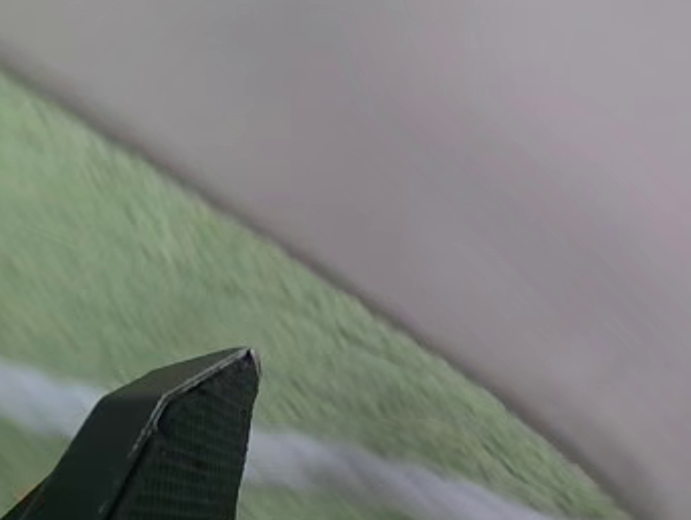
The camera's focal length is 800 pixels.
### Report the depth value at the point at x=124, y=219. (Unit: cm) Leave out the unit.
15.8

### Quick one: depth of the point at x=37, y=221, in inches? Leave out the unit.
6.2

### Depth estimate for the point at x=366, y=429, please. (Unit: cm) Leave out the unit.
14.0

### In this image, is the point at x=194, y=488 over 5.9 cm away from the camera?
Yes

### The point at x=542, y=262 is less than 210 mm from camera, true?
Yes

